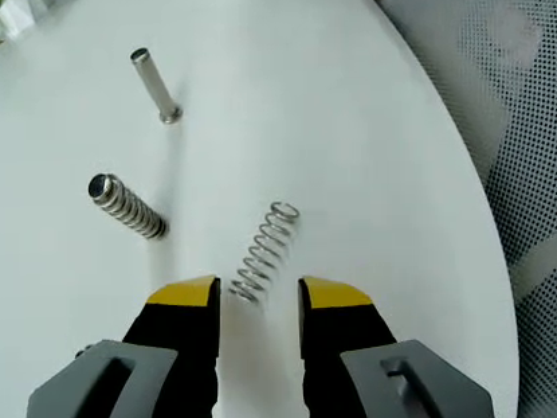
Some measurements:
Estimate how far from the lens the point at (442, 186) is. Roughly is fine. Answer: 153 millimetres
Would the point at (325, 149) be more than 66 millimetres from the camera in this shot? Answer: yep
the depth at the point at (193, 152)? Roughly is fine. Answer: 170 millimetres
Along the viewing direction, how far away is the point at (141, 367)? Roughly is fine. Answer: 59 millimetres
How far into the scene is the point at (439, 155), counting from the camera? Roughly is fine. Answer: 160 millimetres
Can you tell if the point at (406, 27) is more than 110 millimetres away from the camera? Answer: yep
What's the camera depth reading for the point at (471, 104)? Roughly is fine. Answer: 175 millimetres
